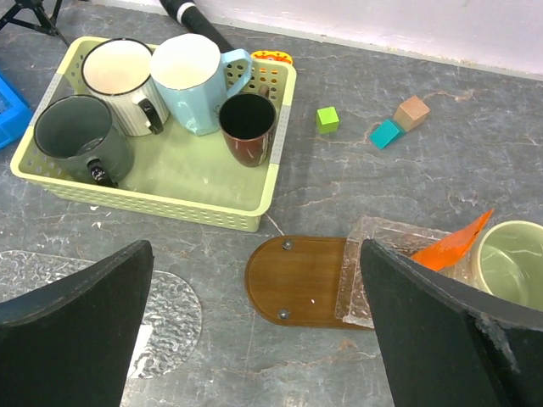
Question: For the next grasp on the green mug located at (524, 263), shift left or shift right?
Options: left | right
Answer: right

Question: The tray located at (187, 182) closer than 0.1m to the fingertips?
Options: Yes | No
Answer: No

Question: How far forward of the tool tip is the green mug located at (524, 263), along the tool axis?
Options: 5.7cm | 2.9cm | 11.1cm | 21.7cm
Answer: 11.1cm

